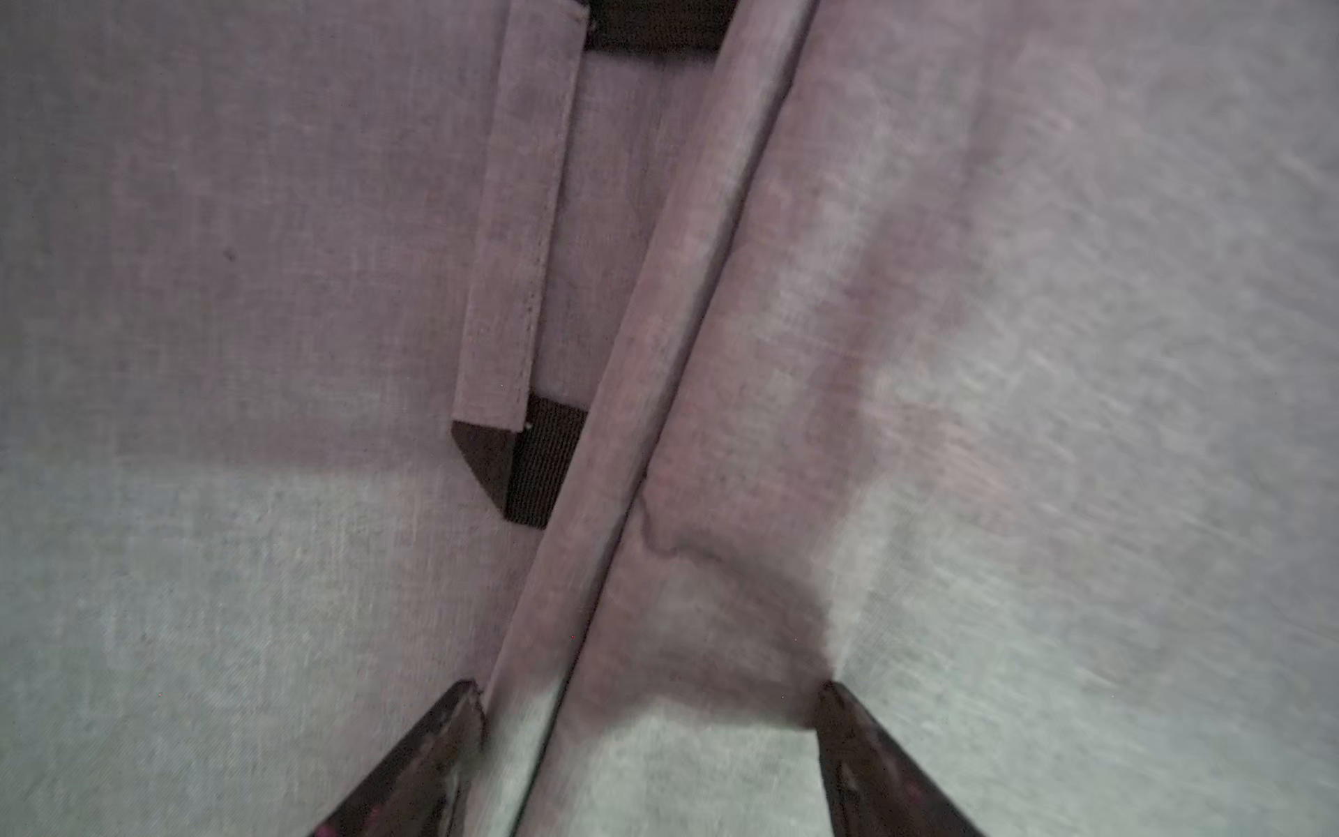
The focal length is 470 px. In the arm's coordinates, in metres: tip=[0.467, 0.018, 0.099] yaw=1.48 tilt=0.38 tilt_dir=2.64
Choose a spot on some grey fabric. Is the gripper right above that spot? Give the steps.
Grey fabric: pixel (541, 47)
Spot straight below the gripper: (659, 690)
Gap right in the picture ~ -0.021 m
Gap up in the picture ~ 0.127 m
Picture right, in the arm's axes = (cos(yaw), sin(yaw)) = (cos(1.48), sin(1.48)) = (0.091, 0.996)
Picture up, in the arm's axes = (-sin(yaw), cos(yaw)) = (-0.996, 0.091)
Move = gap right * picture right + gap up * picture up = -0.021 * (0.091, 0.996) + 0.127 * (-0.996, 0.091) = (-0.128, -0.009) m
Target = tip + move = (0.467, 0.018) + (-0.128, -0.009) = (0.339, 0.009) m
Distance to move = sqrt((-0.128)**2 + (-0.009)**2) = 0.128 m
Lined up (within 0.02 m)? 0.128 >= 0.02, so no
